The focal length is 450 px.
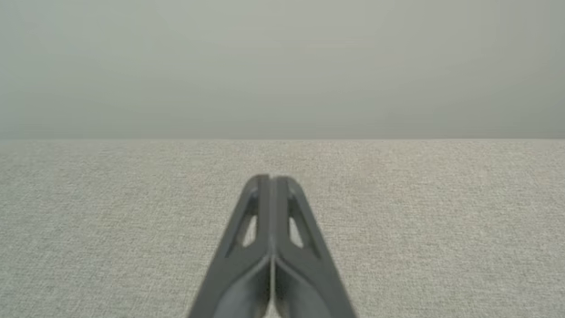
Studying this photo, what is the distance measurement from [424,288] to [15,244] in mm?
291

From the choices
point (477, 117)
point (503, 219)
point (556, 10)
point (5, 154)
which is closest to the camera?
point (503, 219)

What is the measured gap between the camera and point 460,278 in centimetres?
29.1

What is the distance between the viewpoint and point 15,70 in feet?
2.364

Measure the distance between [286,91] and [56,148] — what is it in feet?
1.064

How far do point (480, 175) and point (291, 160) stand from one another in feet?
0.547

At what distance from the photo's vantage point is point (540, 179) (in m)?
0.392

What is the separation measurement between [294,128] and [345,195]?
1.078 ft

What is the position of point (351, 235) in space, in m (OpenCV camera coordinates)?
(0.049, 0.055, 0.327)

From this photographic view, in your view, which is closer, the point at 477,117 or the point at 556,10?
the point at 556,10

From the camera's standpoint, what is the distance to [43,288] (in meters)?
0.288

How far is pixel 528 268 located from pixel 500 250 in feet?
0.066

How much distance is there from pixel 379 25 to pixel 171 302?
0.451 meters

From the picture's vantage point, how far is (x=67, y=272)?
29.8 cm

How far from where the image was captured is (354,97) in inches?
25.39

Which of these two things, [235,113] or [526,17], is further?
[235,113]

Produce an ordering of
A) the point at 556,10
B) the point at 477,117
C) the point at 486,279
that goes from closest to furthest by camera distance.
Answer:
the point at 486,279 < the point at 556,10 < the point at 477,117

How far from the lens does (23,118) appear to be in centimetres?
77.3

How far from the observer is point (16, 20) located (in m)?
0.672

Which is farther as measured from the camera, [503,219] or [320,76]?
[320,76]

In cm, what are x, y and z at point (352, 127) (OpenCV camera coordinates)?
(10.2, -4.7, 67.1)

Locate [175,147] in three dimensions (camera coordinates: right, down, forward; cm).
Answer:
(-11.2, -1.2, 46.1)

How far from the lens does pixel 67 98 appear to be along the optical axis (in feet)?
2.400
